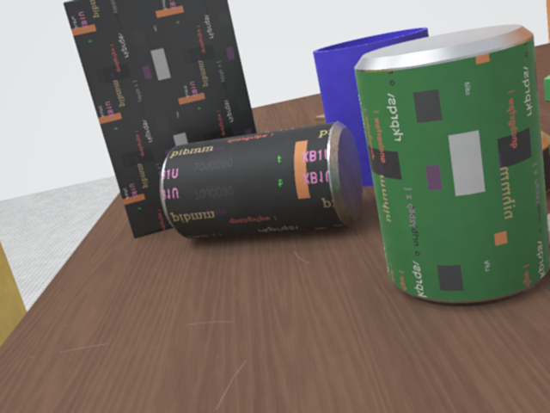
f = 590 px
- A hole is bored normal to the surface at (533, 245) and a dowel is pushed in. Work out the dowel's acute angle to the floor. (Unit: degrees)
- 0°
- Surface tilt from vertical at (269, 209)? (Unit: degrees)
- 14°
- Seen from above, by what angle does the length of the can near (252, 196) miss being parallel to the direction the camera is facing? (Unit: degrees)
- 67°
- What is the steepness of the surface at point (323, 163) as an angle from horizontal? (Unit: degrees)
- 61°
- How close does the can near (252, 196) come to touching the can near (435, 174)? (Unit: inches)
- 1.9 inches
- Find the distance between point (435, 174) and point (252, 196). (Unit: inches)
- 5.8 inches
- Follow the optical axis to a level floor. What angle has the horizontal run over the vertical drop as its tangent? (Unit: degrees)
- 73°
